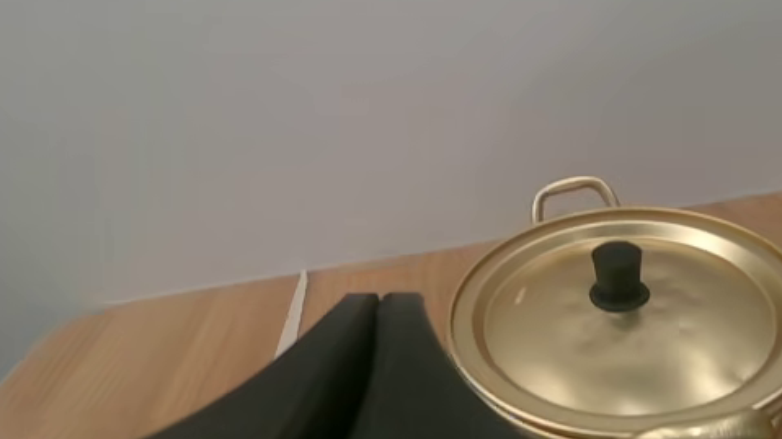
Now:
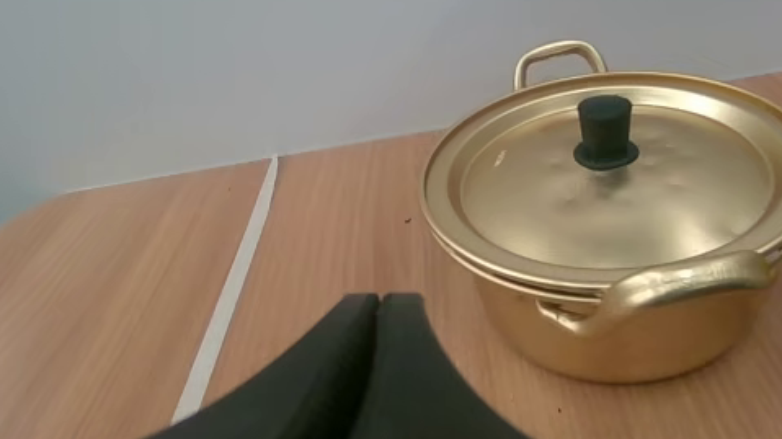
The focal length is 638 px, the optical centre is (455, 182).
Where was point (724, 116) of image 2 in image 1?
[729, 254]
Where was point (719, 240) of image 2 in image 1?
[726, 386]
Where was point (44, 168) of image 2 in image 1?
[86, 283]
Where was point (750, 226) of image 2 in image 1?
[755, 371]
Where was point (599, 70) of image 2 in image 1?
[612, 205]
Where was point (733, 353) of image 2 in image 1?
out of view
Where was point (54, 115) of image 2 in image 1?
[99, 233]
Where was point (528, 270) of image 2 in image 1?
[549, 415]
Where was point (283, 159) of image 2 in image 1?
[312, 274]
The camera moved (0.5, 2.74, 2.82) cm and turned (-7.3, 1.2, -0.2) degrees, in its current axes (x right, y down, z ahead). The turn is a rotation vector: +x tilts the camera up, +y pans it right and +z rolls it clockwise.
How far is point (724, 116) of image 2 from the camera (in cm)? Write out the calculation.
In image 1: (729, 254)
Lens distortion: small
Without the rotation = (729, 254) rotated by (7.3, -1.2, 0.2) degrees = (712, 173)
Disparity in y = 173 − 116 = 57 px
Pixels from centre = 173 − 182 = -9 px
Depth = (focal length × move down − pixels from centre × move ahead) / disparity = (638 × 2.74 − (-9) × 2.82) / 57 = (1748.12 − (-25.38)) / 57 = 1773.5 / 57 = 31.1 cm
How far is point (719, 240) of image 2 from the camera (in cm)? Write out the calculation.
In image 1: (726, 386)
Lens distortion: small
Without the rotation = (726, 386) rotated by (7.3, -1.2, 0.2) degrees = (702, 299)
Disparity in y = 299 − 240 = 59 px
Pixels from centre = 299 − 182 = 117 px
Depth = (focal length × move down − pixels from centre × move ahead) / disparity = (638 × 2.74 − 117 × 2.82) / 59 = (1748.12 − 329.94) / 59 = 1418.18 / 59 = 24.0 cm
